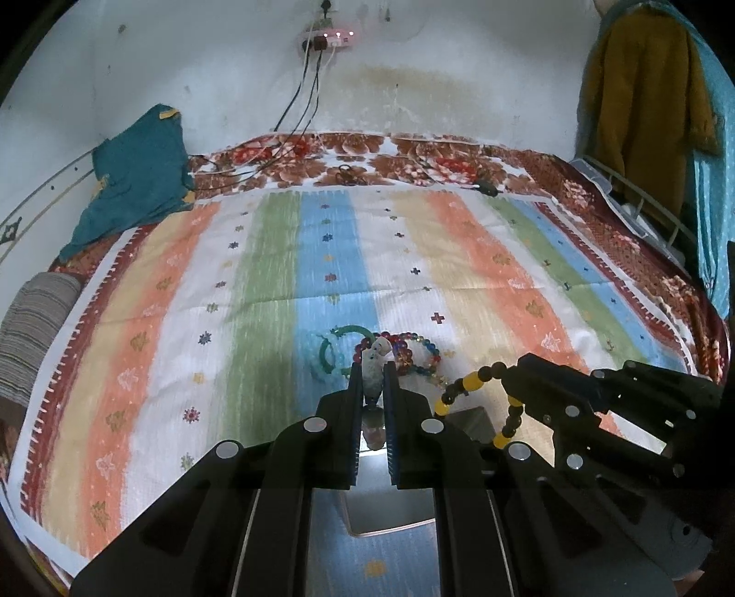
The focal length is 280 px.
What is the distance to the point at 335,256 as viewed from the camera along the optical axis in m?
0.497

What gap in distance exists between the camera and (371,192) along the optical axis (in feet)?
2.300

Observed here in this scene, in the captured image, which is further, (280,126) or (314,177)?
(280,126)

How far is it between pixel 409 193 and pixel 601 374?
0.685 meters

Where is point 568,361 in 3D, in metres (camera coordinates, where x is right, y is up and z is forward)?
(0.307, -0.091, 0.359)

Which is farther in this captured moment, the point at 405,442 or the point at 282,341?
the point at 282,341

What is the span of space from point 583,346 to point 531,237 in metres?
0.347

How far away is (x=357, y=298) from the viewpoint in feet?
1.380

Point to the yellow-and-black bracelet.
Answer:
(478, 404)

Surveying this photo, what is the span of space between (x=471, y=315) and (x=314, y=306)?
0.235 meters

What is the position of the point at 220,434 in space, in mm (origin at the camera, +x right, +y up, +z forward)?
(-168, -144, 254)

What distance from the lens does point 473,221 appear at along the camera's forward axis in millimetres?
637

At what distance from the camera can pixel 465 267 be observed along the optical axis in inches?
19.41

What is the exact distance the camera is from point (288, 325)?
1.242ft

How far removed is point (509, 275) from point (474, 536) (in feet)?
1.705

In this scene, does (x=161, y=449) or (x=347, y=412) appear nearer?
(x=347, y=412)

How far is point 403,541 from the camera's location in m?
0.192

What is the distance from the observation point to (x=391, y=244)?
1.741 ft
